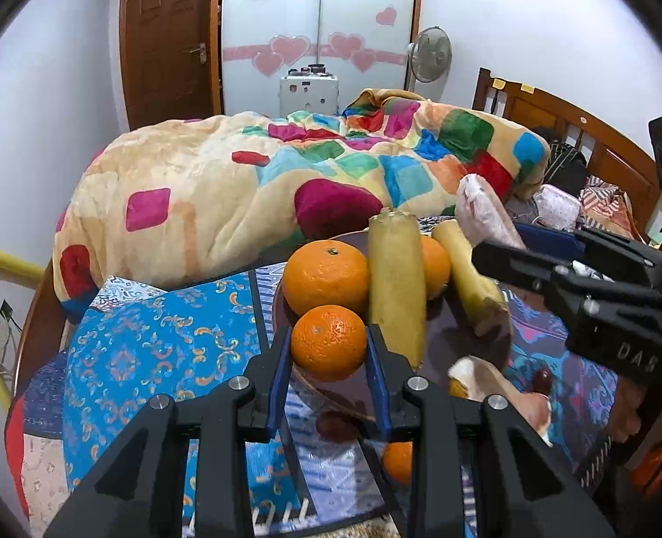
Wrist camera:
- Range to the surface at column 239, row 110? A rough figure will do. Say it as you would aloud.
- one thousand five hundred seventy-six millimetres
- how much farther is the surface at column 461, row 58 compared to the surface at column 295, row 141
A rough figure will do. Say it as you would aloud.
- four hundred ninety-two millimetres
- The surface at column 252, row 283 — depth? A rough figure will do. Say it as you would aloud.
- two hundred forty millimetres
- Estimate the camera's range to the surface at column 410, row 119. A rough figure will do. Say it as you would aloud.
- seven hundred ten millimetres
